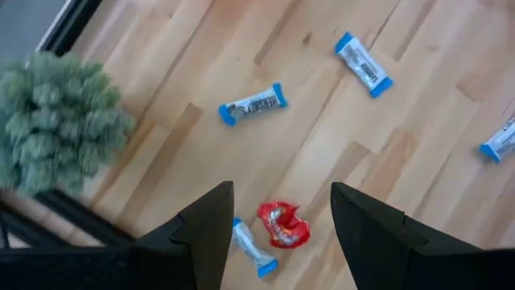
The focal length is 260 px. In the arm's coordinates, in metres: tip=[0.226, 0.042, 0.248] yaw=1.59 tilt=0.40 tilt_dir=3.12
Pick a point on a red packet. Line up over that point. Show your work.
Red packet: pixel (283, 224)
Spot straight below the gripper: (264, 171)
Gap right in the picture ≈ 0.024 m
Gap up in the picture ≈ -0.070 m
Picture right, in the arm's axes = (cos(yaw), sin(yaw)) = (cos(1.59), sin(1.59)) = (-0.019, 1.000)
Picture up, in the arm's axes = (-sin(yaw), cos(yaw)) = (-1.000, -0.019)
Move = gap right × picture right + gap up × picture up = 0.024 × (-0.019, 1.000) + (-0.070) × (-1.000, -0.019) = (0.070, 0.025) m
New position = tip + move = (0.226, 0.042) + (0.070, 0.025) = (0.296, 0.067) m
Length of the move = √(0.070² + 0.025²) = 0.074 m
Lined up already (within 0.02 m)? 0.074 ≥ 0.02, so no
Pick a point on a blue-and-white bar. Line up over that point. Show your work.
Blue-and-white bar: pixel (253, 249)
Spot straight below the gripper: (264, 171)
Gap right in the picture ≈ -0.016 m
Gap up in the picture ≈ -0.102 m
Picture right, in the arm's axes = (cos(yaw), sin(yaw)) = (cos(1.59), sin(1.59)) = (-0.019, 1.000)
Picture up, in the arm's axes = (-sin(yaw), cos(yaw)) = (-1.000, -0.019)
Move = gap right × picture right + gap up × picture up = -0.016 × (-0.019, 1.000) + (-0.102) × (-1.000, -0.019) = (0.102, -0.014) m
New position = tip + move = (0.226, 0.042) + (0.102, -0.014) = (0.328, 0.028) m
Length of the move = √(0.102² + (-0.014)²) = 0.103 m
Lined up already (within 0.02 m)? 0.103 ≥ 0.02, so no
